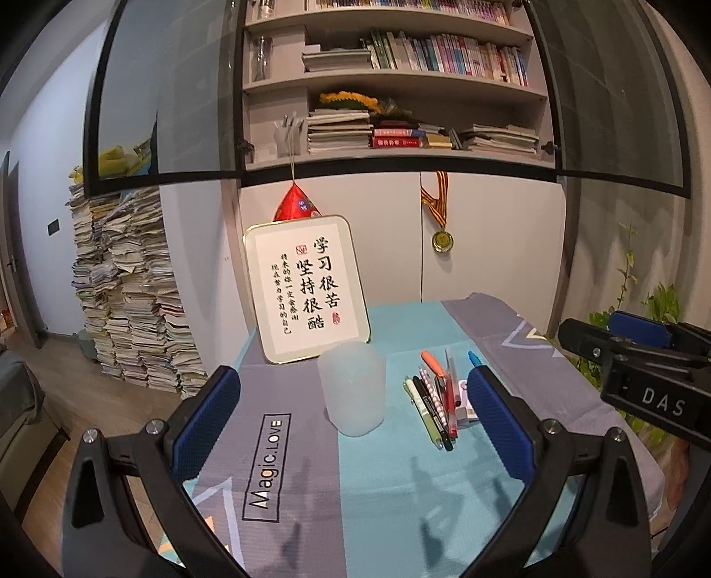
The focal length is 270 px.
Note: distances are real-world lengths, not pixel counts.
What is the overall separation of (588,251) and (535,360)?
0.647 meters

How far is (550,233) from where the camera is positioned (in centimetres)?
73.8

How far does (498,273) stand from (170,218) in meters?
1.032

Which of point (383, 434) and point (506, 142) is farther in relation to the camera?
point (506, 142)

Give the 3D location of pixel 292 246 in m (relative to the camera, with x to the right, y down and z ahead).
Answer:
(-0.112, -0.076, 0.461)

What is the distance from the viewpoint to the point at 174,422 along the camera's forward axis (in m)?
0.065

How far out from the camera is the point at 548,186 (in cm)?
67.9

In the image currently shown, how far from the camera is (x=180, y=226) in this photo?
66.8 cm

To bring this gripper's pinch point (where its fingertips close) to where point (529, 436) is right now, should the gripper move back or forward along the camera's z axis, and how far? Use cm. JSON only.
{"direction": "back", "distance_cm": 7.0}

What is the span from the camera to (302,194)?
2.185 feet

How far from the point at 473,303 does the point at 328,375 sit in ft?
1.494

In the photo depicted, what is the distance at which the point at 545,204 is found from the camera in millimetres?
702

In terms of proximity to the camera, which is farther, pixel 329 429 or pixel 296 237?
pixel 296 237

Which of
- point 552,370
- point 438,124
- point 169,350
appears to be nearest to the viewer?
point 552,370

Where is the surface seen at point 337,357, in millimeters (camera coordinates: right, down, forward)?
(-23, 79, 311)

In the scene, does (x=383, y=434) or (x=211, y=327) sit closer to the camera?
(x=383, y=434)

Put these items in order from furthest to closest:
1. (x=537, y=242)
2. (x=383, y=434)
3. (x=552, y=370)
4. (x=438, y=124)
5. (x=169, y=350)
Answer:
(x=169, y=350) > (x=438, y=124) > (x=537, y=242) > (x=552, y=370) > (x=383, y=434)

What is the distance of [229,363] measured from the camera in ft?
2.785

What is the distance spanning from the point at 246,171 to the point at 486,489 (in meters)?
0.873

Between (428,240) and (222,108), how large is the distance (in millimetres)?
708

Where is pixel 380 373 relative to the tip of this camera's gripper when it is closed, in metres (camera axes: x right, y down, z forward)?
(0.026, 0.055, 0.152)

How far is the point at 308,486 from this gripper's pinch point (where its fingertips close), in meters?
0.203

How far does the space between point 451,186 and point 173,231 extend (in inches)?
32.56

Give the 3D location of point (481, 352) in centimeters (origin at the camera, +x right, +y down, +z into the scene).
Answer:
(21.6, 10.8, 43.1)

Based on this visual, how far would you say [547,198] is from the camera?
27.32 inches

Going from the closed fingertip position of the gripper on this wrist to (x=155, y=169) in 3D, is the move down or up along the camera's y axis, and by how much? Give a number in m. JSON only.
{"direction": "up", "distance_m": 0.263}

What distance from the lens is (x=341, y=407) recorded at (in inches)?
10.79
